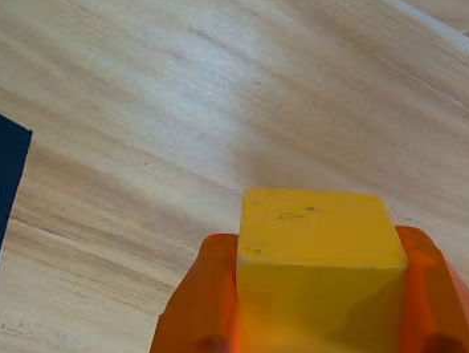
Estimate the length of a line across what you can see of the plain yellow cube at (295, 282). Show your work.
Physical size ≈ 3.9 cm
Opposite edges: (237, 282), (404, 282)
Apparent size = 404 − 237 = 167 px
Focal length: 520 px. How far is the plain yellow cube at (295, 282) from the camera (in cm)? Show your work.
Distance = focal length × physical size ÷ apparent size = 520 × 3.9 ÷ 167 = 12.1 cm
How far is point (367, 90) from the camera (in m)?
0.164
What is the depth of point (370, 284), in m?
0.122
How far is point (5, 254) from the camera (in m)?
0.190
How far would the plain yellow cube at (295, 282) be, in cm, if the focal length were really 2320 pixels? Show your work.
Distance = focal length × physical size ÷ apparent size = 2320 × 3.9 ÷ 167 = 54.2 cm
